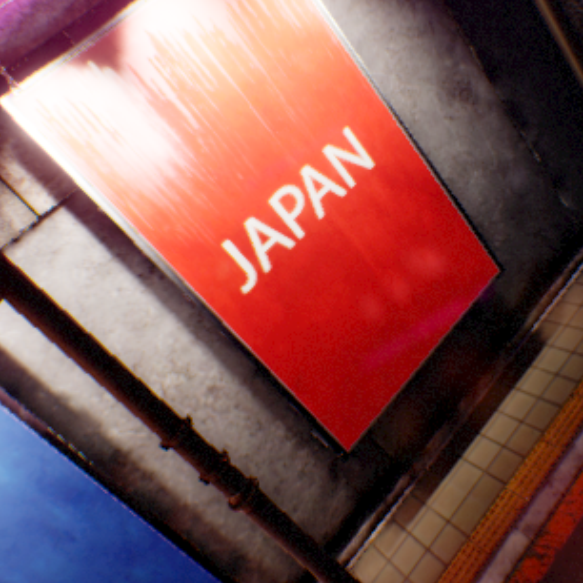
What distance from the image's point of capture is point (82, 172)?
4890mm

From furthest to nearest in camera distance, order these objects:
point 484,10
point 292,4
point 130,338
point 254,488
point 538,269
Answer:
point 538,269, point 484,10, point 130,338, point 292,4, point 254,488

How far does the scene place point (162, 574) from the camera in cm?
567

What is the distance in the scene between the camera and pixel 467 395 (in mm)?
7441

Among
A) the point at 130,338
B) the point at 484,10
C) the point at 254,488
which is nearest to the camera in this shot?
the point at 254,488

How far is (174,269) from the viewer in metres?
5.29

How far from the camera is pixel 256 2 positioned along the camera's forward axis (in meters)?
5.19

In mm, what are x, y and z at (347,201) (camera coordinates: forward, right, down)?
(5829, 564, -900)

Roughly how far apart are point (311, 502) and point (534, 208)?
4529mm

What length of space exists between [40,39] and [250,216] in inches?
88.0

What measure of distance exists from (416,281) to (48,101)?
3756 mm

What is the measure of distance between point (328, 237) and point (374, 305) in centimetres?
87

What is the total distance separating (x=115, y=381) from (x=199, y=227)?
1.52 m

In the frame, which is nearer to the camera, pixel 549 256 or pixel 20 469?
pixel 20 469

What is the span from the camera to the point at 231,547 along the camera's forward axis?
6.65 metres

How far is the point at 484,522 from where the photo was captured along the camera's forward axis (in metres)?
6.21

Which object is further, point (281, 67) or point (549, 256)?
point (549, 256)

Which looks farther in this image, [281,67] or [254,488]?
[281,67]

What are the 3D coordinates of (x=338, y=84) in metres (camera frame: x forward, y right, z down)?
(5.61, 0.46, -1.98)

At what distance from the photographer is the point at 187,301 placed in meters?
6.08

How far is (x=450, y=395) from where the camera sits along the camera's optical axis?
24.7 feet

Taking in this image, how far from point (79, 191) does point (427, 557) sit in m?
4.93

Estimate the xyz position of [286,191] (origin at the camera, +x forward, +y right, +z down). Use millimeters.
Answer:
(5572, -24, -943)
